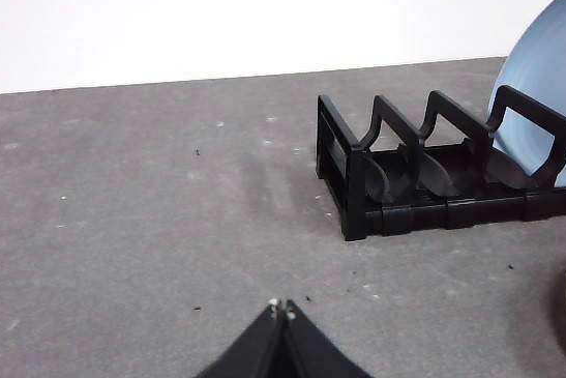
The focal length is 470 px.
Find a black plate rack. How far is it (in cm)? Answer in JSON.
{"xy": [413, 186], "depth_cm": 37.3}
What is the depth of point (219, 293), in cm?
31.5
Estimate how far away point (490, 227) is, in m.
0.376
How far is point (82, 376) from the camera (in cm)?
26.0
